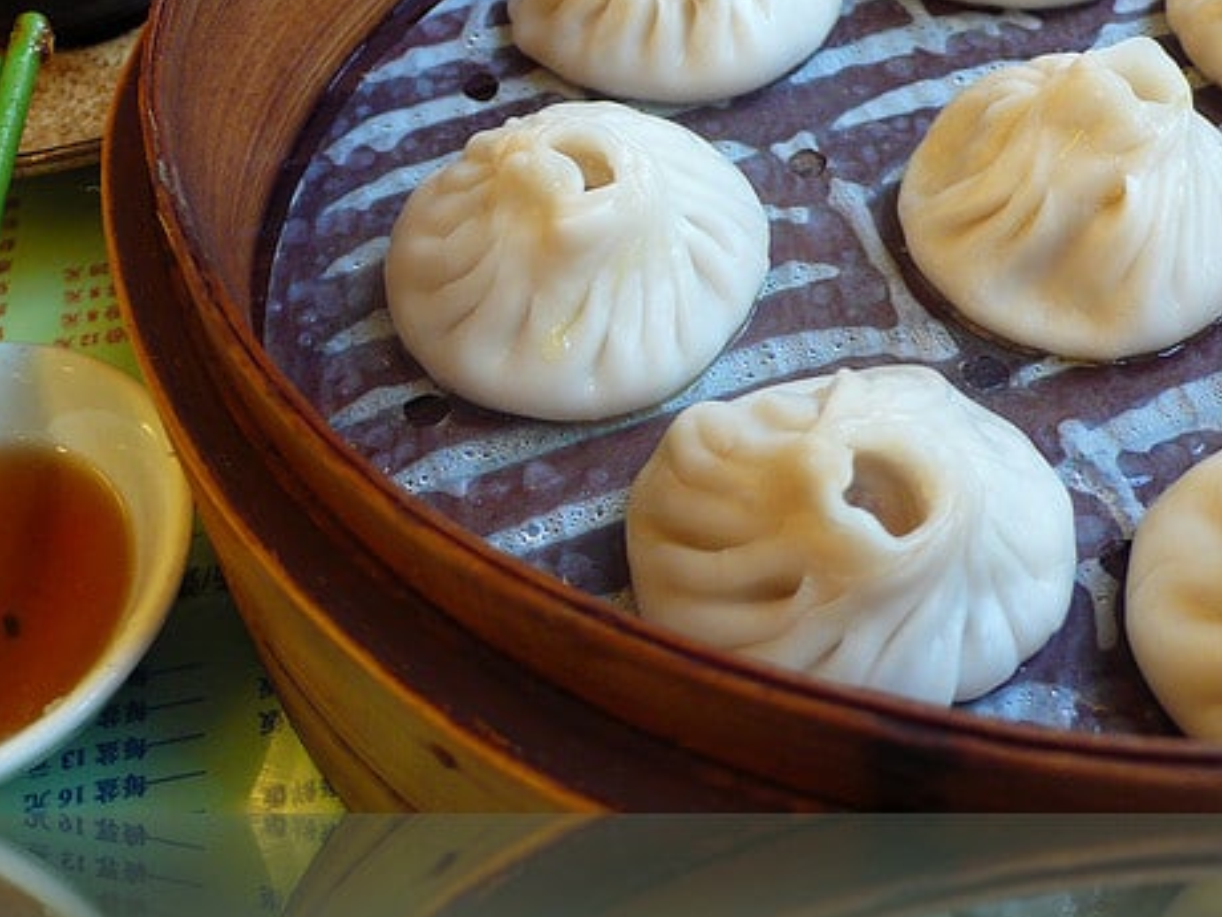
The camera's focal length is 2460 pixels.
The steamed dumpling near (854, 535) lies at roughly 0.29 metres from the camera.
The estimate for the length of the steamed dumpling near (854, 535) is 0.05 metres.
